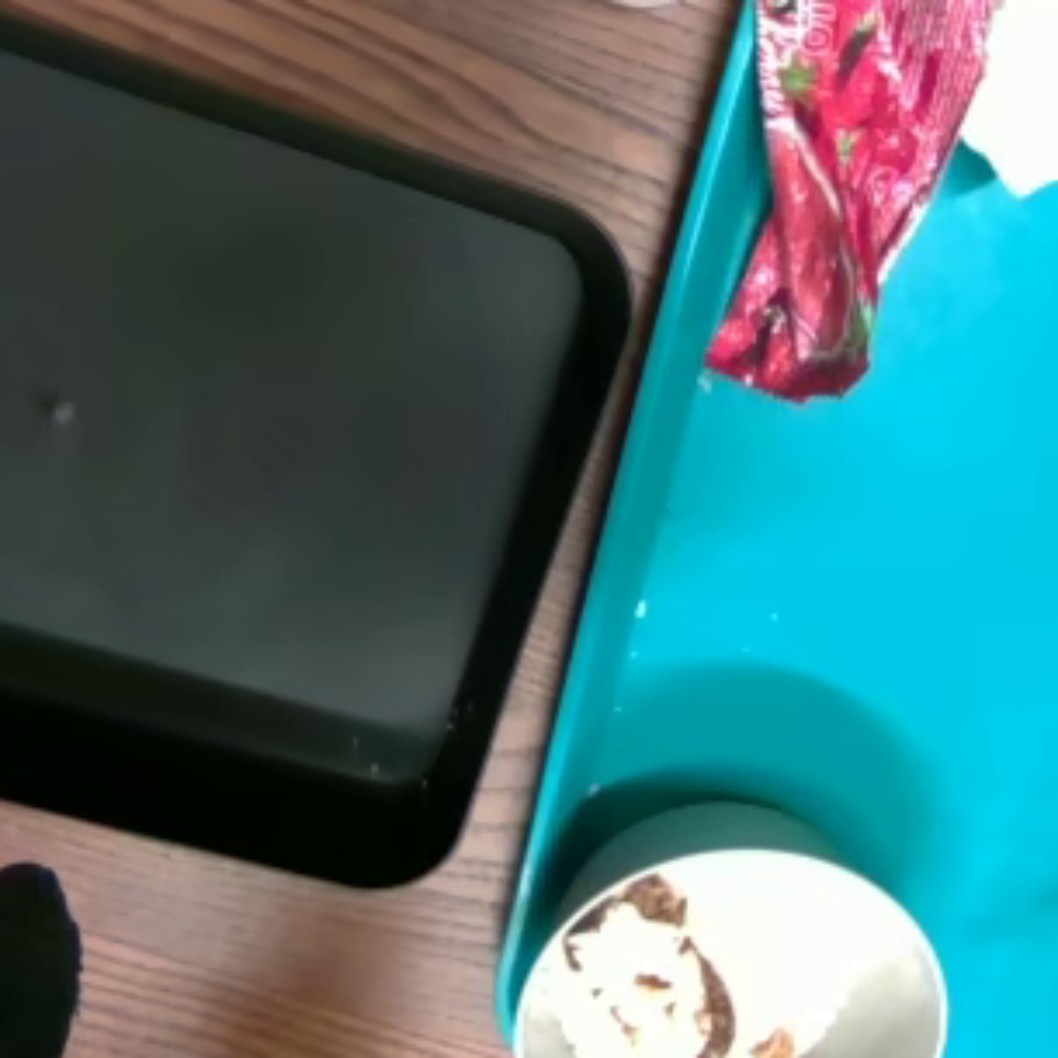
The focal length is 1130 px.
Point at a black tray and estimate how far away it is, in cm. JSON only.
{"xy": [53, 383], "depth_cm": 29.5}
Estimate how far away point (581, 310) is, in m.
0.30
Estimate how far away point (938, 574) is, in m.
0.33
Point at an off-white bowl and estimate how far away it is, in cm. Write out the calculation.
Position in the image: (733, 851)
Opposite edges: (529, 978), (941, 978)
Span in pixels = 941 − 529 = 412 px
Actual span ≈ 11.9 cm
Distance = focal length × actual span / span in pixels = 1130 × 11.9 / 412 = 32.6 cm
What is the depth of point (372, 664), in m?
0.33
